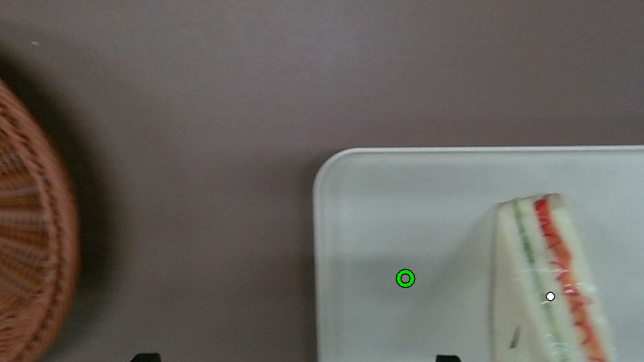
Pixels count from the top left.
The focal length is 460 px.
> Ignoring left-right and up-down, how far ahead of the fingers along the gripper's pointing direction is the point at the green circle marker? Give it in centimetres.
21.1cm
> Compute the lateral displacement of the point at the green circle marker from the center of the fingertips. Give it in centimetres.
Right 7.0cm
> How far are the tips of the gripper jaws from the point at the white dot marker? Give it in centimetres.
21.5cm
